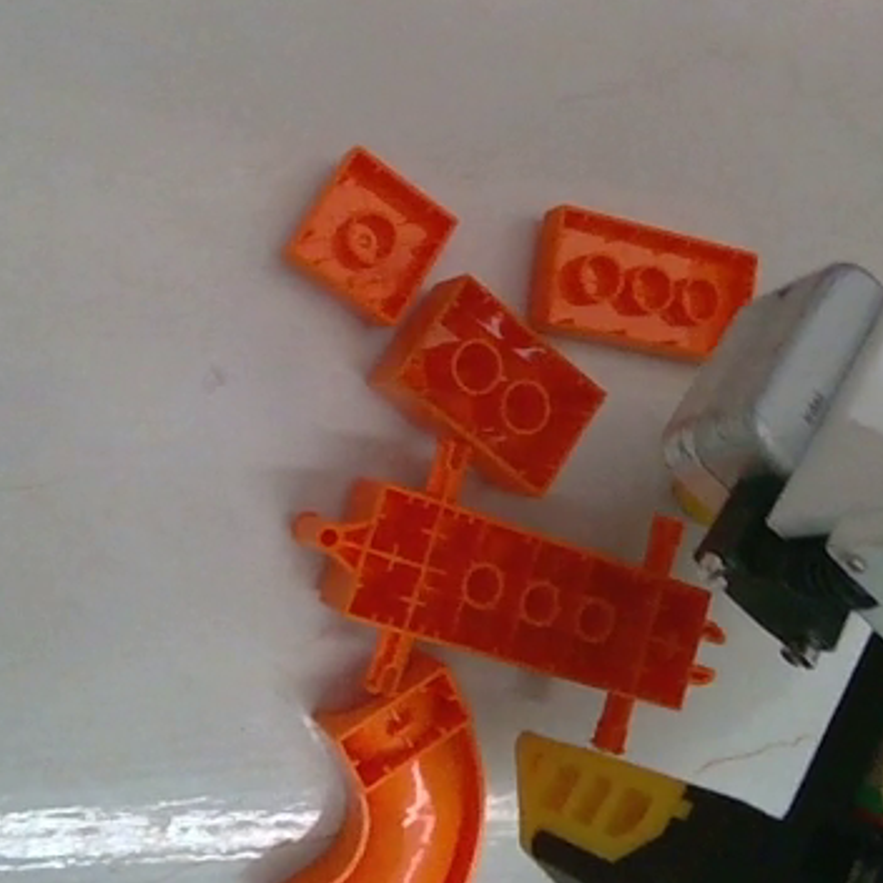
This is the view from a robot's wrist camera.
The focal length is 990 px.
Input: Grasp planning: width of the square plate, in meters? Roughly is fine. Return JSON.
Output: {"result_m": 0.03}
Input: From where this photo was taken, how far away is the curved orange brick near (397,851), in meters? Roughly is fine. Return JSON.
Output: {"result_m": 0.23}
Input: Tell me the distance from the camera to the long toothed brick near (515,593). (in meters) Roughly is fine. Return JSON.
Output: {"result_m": 0.23}
